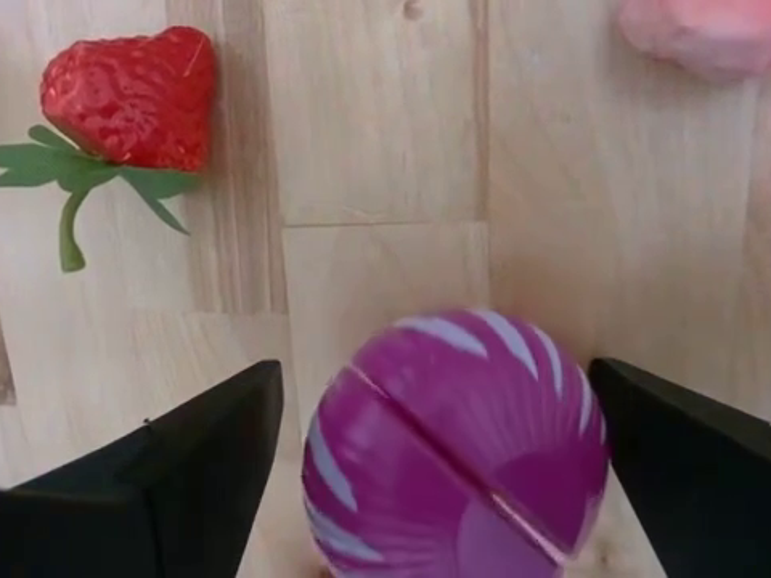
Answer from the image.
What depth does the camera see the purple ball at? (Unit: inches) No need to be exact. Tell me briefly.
Maybe 3 inches.

